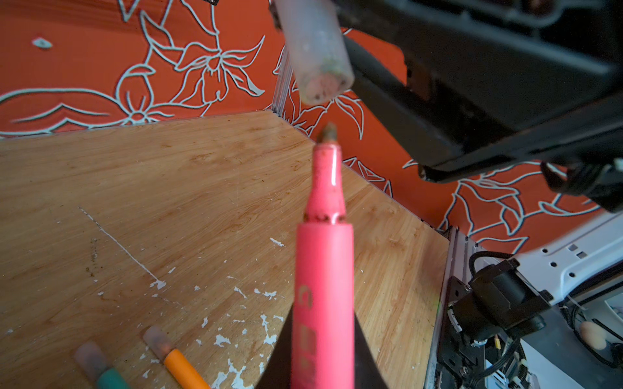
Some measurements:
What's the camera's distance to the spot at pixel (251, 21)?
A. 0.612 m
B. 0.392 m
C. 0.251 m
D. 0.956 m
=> A.
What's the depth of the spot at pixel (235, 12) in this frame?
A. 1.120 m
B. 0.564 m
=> B.
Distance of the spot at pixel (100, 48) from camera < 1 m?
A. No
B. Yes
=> B.
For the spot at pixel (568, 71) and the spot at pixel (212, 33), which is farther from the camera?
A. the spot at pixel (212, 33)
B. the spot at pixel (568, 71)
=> A.
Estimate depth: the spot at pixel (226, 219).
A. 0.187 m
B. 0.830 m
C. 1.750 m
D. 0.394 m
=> D.
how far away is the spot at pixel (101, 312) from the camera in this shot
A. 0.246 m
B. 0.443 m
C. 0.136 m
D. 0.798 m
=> A.
